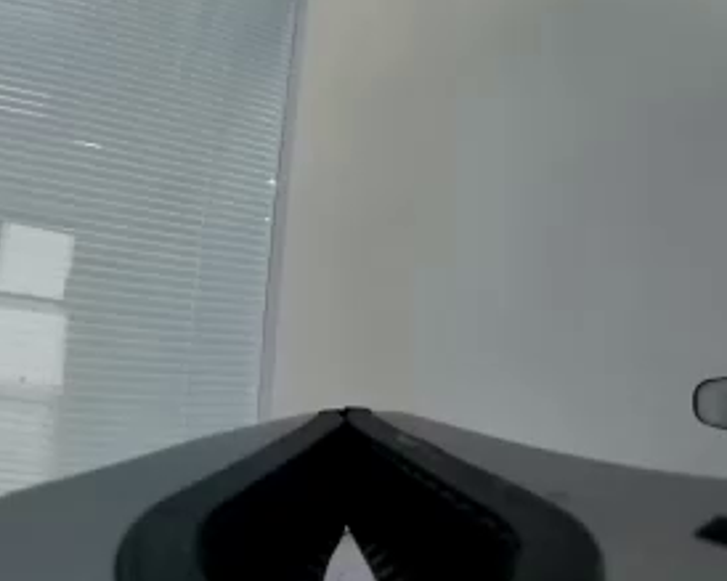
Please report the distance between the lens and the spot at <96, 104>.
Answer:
around 65.7 centimeters
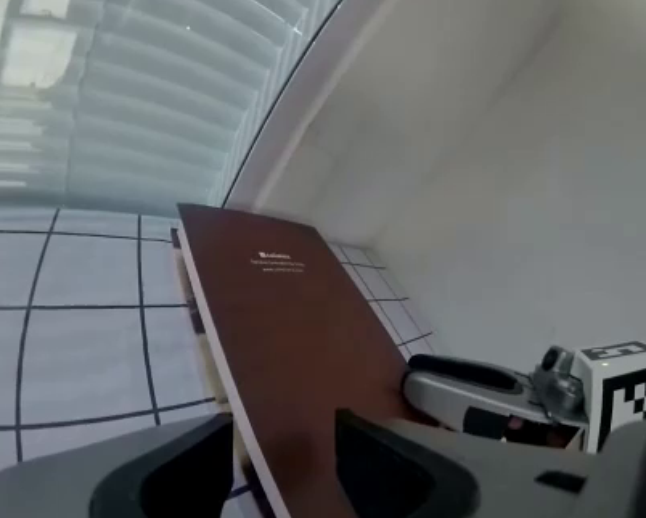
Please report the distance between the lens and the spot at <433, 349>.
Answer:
around 32.8 centimeters
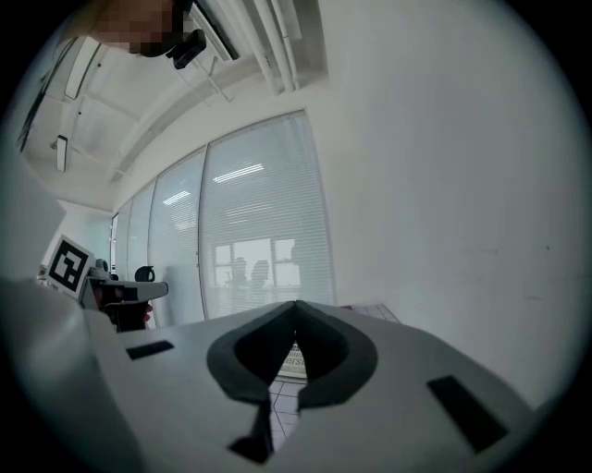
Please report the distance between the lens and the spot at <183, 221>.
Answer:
around 112.1 centimeters
